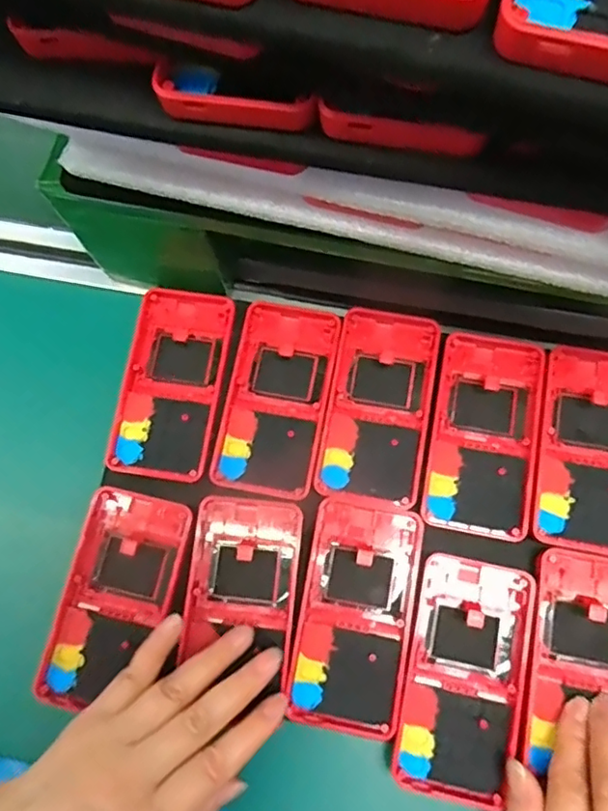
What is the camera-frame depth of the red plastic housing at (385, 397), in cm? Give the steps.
Edges: (392, 313), (361, 497)
True span across the line of sight: about 11.7 cm
Span in the image = sqrt((392 - 361)^2 + (497 - 313)^2) = 187 px
Focal length: about 580 px
Depth = focal length * true span / span in the image = 580 * 11.7 / 187 = 36.3 cm
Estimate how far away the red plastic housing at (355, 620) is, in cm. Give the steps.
Edges: (373, 504), (336, 731)
True span across the line of sight: about 13.1 cm
Span in the image = sqrt((373 - 336)^2 + (731 - 504)^2) = 230 px
Depth = focal length * true span / span in the image = 580 * 13.1 / 230 = 33.0 cm
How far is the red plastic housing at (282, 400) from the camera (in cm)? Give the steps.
Edges: (293, 307), (256, 493)
True span across the line of sight: about 12.0 cm
Span in the image = sqrt((293 - 256)^2 + (493 - 307)^2) = 190 px
Depth = focal length * true span / span in the image = 580 * 12.0 / 190 = 36.6 cm
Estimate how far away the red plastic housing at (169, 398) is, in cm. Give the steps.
Edges: (188, 292), (152, 478)
True span across the line of sight: about 12.2 cm
Span in the image = sqrt((188 - 152)^2 + (478 - 292)^2) = 189 px
Depth = focal length * true span / span in the image = 580 * 12.2 / 189 = 37.4 cm
